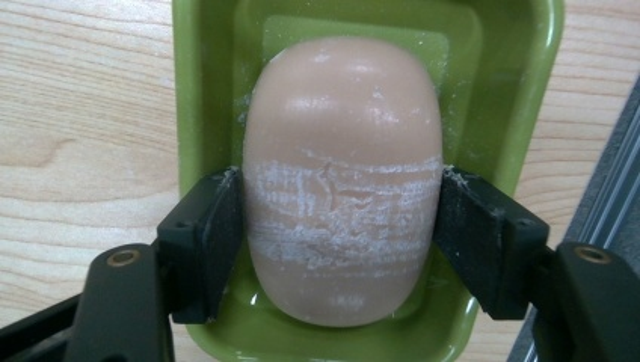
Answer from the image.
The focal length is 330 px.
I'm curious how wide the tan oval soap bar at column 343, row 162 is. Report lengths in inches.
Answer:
1.9 in
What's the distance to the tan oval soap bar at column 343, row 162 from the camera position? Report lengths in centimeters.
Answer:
7.3 cm or so.
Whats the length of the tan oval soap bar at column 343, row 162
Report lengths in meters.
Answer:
It measures roughly 0.070 m.
